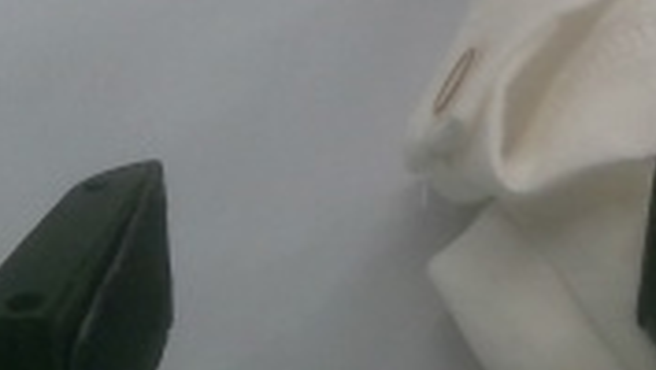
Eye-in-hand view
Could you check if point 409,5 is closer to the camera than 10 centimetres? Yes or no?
no

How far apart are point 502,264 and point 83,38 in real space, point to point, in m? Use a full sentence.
The segment joining point 502,264 and point 83,38 has a length of 0.110 metres.

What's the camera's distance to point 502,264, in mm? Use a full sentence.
The camera sees point 502,264 at a depth of 130 millimetres.

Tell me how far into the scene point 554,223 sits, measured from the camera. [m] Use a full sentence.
Measured from the camera, point 554,223 is 0.122 metres away.

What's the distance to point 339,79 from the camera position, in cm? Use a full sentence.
Relative to the camera, point 339,79 sits at a depth of 19.1 centimetres.

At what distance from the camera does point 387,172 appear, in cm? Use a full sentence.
In this image, the depth of point 387,172 is roughly 17.9 centimetres.

